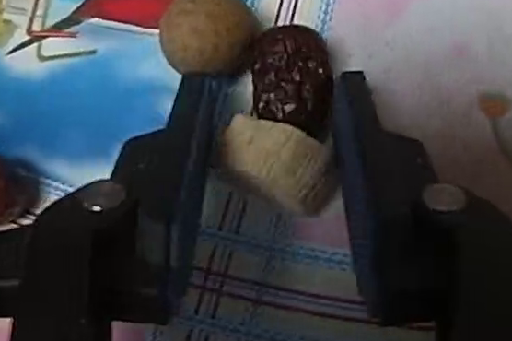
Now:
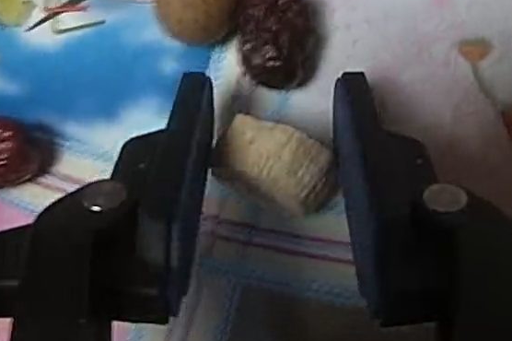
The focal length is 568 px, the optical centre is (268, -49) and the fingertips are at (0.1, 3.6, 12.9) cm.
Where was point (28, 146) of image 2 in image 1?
[11, 187]
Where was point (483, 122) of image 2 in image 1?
[502, 179]
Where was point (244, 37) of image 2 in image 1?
[261, 84]
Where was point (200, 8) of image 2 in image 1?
[210, 40]
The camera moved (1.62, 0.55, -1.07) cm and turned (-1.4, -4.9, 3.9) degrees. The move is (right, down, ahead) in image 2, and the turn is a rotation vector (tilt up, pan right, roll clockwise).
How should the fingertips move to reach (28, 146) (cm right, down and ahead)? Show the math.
Match in image 1: (11, 187)
Lens distortion: large, but it mostly cancels out here
Corrected for the turn = (11, 187) rotated by (1.4, 4.9, -3.9) degrees = (85, 178)
Parallax in x = 85 − 28 = 57 px
Pixels from centre = 85 − 268 = -183 px
Depth = (focal length × move right − pixels from centre × move ahead) / parallax = (568 × 1.62 − (-183) × (-1.07)) / 57 = (920.16 − 195.81) / 57 = 724.35 / 57 = 12.7 cm
Right of the camera ≈ -6.0 cm
Down from the camera ≈ 4.9 cm
Offset = (right, down, depth) − fingertips = (-6.0, 4.9, 12.7) − (0.1, 3.6, 12.9) = (-6.1, 1.3, -0.2) cm
Between the fingers? no
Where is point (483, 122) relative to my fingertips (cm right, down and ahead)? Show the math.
Match in image 1: (502, 179)
Lens distortion: too large to triangulate
Depth ≈ 11.9 cm
Right of the camera ≈ 4.9 cm
Down from the camera ≈ 3.9 cm
Offset = (right, down, depth) − fingertips = (4.9, 3.9, 11.9) − (0.1, 3.6, 12.9) = (4.8, 0.3, -1.0) cm
Between the fingers? maybe
